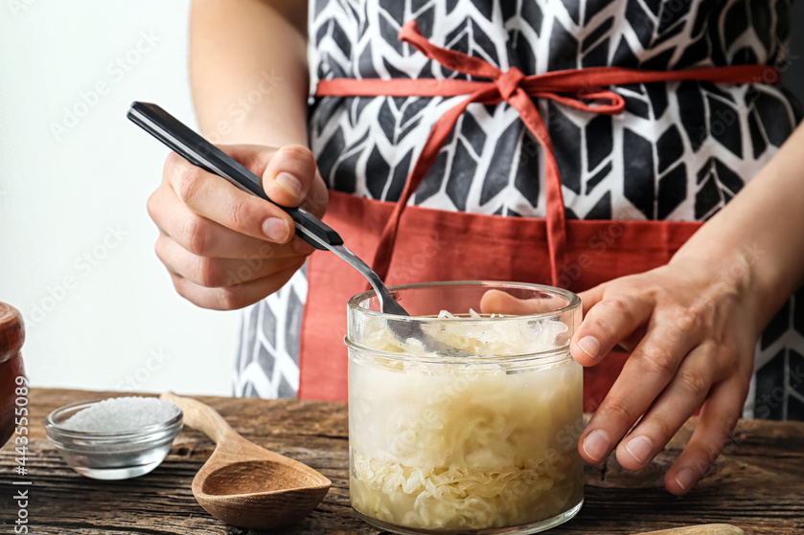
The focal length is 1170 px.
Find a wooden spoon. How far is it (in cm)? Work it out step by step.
Location: (248, 476)
Edges: (160, 397), (302, 518)
Size in pixels = √((302 − 160)² + (518 − 397)²) = 187 px
True size ≈ 8.2 cm
Distance from the camera = focal length × true size / size in pixels = 1170 × 8.2 / 187 = 51.3 cm
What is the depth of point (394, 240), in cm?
64.2
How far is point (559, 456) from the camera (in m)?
0.49
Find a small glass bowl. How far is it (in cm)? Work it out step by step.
Location: (111, 446)
Edges: (50, 440), (169, 450)
Size in pixels = √((169 − 50)² + (450 − 440)²) = 119 px
True size ≈ 5.5 cm
Distance from the camera = focal length × true size / size in pixels = 1170 × 5.5 / 119 = 54.1 cm
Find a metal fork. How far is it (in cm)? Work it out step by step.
Location: (299, 213)
Edges: (135, 101), (466, 354)
Size in pixels = √((466 − 135)² + (354 − 101)²) = 417 px
True size ≈ 19.0 cm
Distance from the camera = focal length × true size / size in pixels = 1170 × 19.0 / 417 = 53.3 cm
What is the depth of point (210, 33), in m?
0.71
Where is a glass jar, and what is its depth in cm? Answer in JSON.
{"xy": [465, 410], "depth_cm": 46.9}
